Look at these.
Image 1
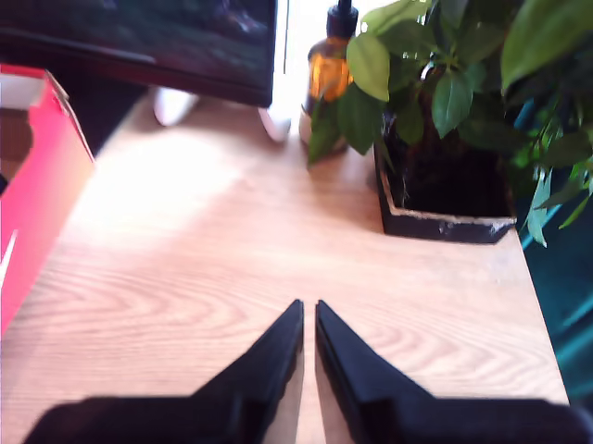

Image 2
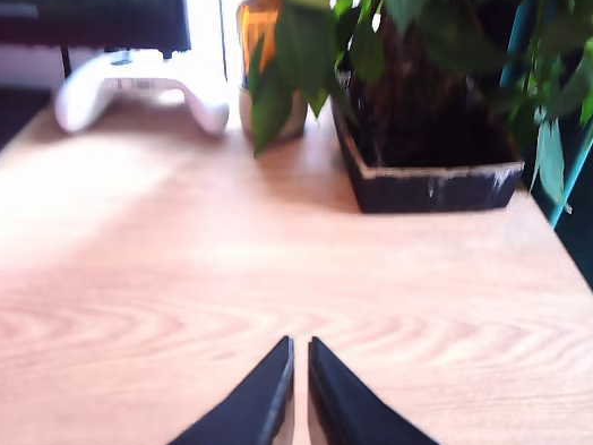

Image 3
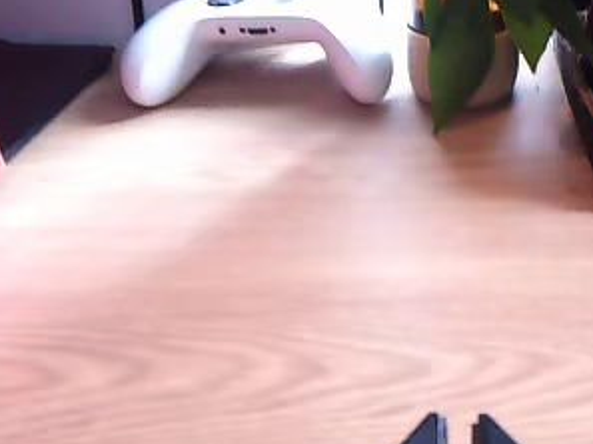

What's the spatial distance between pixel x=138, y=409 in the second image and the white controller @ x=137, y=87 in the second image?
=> 325 mm
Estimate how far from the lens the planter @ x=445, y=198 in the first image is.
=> 452 mm
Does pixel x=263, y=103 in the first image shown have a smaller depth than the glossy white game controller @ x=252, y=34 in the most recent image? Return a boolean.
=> true
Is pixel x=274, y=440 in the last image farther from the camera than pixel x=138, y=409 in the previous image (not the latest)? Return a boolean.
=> true
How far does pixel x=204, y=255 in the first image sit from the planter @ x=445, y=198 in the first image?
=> 257 mm
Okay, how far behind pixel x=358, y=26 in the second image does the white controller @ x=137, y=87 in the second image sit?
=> 135 mm
